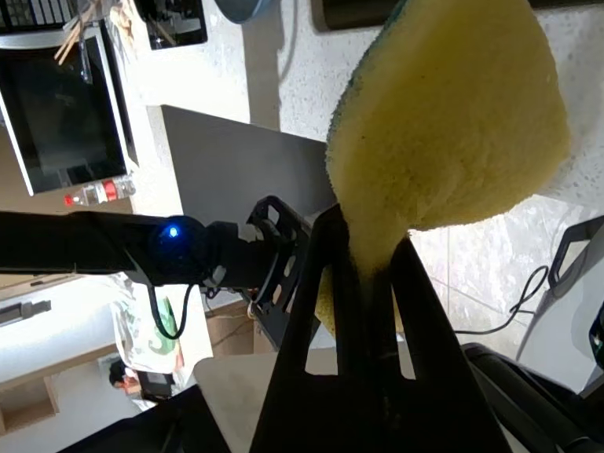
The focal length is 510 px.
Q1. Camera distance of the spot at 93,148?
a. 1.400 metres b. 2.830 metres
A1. a. 1.400 metres

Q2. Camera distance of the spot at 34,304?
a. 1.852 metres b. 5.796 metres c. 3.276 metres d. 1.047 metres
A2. c. 3.276 metres

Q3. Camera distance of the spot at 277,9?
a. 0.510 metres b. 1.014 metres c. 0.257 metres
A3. a. 0.510 metres

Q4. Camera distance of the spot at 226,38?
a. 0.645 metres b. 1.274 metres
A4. a. 0.645 metres

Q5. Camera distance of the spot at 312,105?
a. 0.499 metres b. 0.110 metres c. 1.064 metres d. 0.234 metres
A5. a. 0.499 metres

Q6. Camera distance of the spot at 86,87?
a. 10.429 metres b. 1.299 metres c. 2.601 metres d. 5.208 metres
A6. b. 1.299 metres

